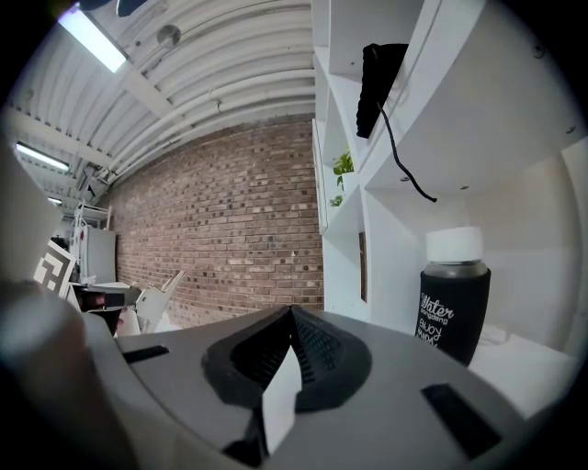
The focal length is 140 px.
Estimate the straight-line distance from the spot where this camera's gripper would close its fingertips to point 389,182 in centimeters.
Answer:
18.6

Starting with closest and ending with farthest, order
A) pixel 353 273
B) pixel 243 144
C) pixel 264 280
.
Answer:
1. pixel 353 273
2. pixel 264 280
3. pixel 243 144

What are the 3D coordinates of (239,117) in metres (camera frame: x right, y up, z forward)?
(-0.548, 1.228, 1.103)

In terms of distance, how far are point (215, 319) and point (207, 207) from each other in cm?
101.0

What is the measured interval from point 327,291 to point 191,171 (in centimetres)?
169.4

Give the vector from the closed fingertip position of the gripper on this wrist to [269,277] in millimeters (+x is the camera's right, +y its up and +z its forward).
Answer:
(-168, -242, 899)

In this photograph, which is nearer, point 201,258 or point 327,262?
point 327,262

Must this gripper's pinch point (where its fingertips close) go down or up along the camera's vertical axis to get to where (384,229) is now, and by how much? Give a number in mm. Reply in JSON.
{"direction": "up", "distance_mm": 64}

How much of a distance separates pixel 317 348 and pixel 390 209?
19.0cm

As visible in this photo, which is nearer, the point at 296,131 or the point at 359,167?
the point at 359,167

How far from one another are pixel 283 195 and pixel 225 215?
0.514m

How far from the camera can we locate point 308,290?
96.6 centimetres

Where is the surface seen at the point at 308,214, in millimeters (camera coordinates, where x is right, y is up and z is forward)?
(112, 176, 1017)

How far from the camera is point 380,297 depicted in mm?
163

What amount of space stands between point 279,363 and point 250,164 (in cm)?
132.0

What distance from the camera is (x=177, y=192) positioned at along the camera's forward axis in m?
1.189

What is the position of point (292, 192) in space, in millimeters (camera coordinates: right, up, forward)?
(-4, 356, 1046)

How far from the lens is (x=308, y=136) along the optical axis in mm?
1084

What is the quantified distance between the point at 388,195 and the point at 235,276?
1.111 m

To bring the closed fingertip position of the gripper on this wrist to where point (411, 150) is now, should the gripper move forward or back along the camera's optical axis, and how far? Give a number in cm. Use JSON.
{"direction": "back", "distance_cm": 2.0}

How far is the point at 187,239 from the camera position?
1.122 meters

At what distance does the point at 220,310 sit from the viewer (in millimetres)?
1027

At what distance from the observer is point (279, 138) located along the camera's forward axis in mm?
1111

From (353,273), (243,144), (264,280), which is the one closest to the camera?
(353,273)

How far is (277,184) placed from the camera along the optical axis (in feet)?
3.498

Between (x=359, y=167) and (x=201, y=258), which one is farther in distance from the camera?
(x=201, y=258)

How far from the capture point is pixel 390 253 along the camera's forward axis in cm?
16.6
